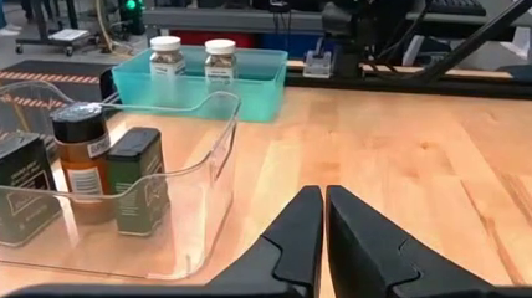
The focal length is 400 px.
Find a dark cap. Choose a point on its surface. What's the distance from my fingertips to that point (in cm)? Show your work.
Where the fingertips would meet: at (321, 209), depth ≈ 11.0 cm
Dark cap: at (77, 118), depth ≈ 34.7 cm
Ahead = object depth - fingertip depth = 34.7 - 11.0 = 23.7 cm
Right of the fingertips ≈ -18.9 cm
Down from the fingertips ≈ -3.7 cm
Total distance = sqrt(ahead^2 + right^2 + down^2) = sqrt(23.7^2 + (-18.9)^2 + (-3.7)^2) = 30.5 cm
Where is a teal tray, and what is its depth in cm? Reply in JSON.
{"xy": [179, 92], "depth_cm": 60.9}
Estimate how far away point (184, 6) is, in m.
2.464
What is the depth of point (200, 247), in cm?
33.1
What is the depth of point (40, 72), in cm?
349.4
